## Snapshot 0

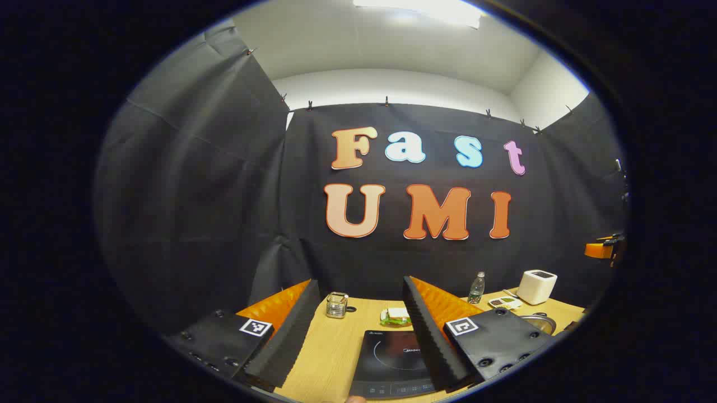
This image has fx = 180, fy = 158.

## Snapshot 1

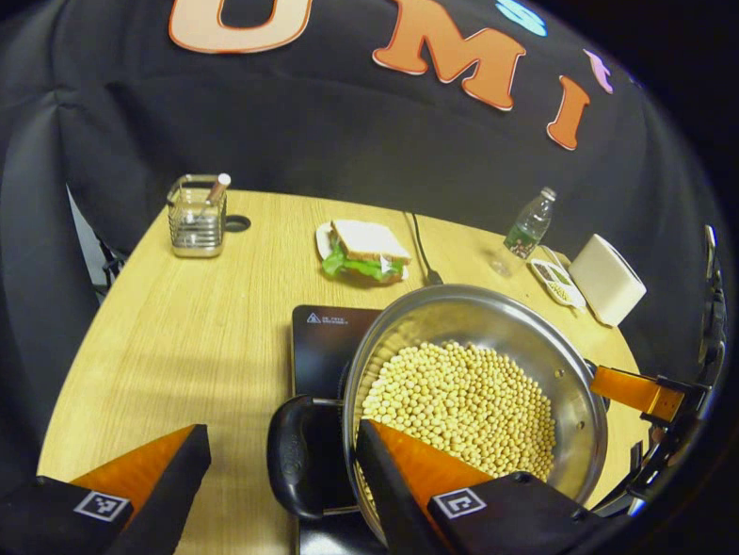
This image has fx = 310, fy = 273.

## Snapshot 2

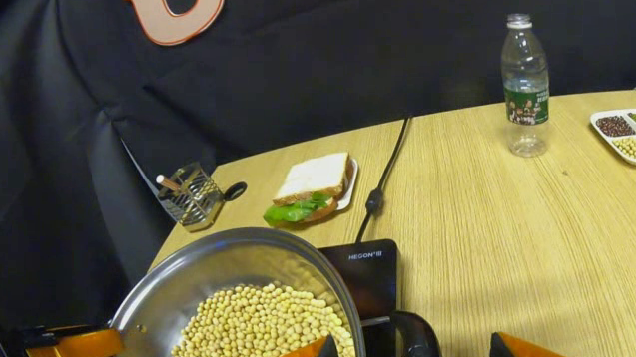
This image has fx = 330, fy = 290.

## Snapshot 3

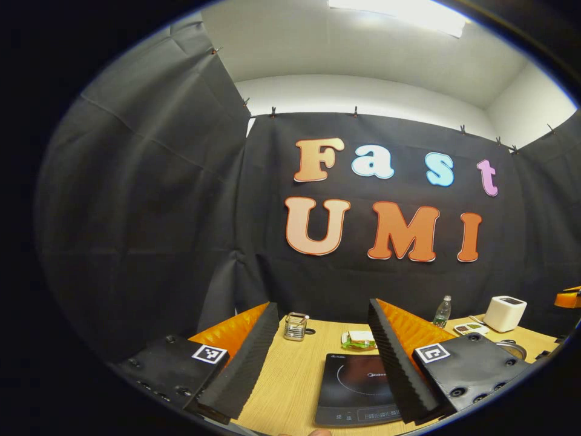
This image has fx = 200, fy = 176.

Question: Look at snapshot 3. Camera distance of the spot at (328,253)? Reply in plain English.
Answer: Estimated at 36.0 inches.

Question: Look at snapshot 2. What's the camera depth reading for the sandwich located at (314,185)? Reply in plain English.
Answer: It's roughly 16.1 inches from the lens.

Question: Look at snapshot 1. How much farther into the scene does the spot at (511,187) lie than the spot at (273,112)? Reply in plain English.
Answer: Approximately 9.1 inches.

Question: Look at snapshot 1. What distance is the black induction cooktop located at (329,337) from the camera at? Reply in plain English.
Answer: 11.1 inches from the camera.

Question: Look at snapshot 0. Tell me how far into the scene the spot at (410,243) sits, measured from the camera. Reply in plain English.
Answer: Its depth is about 34.3 inches.

